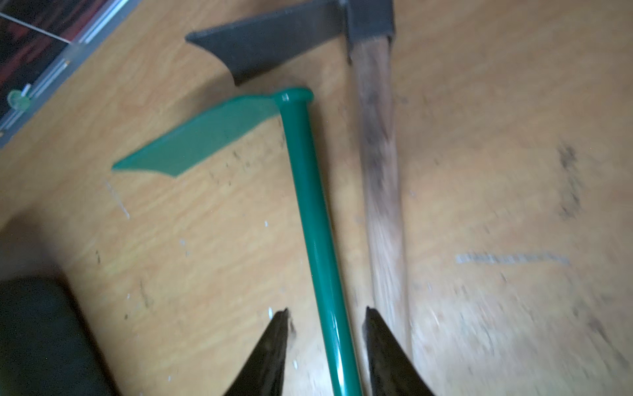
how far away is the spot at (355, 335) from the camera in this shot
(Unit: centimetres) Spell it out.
Eight centimetres.
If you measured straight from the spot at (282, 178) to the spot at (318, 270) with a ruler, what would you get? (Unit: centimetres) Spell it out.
Eight centimetres.
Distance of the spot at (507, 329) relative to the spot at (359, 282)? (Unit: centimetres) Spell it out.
Ten centimetres.
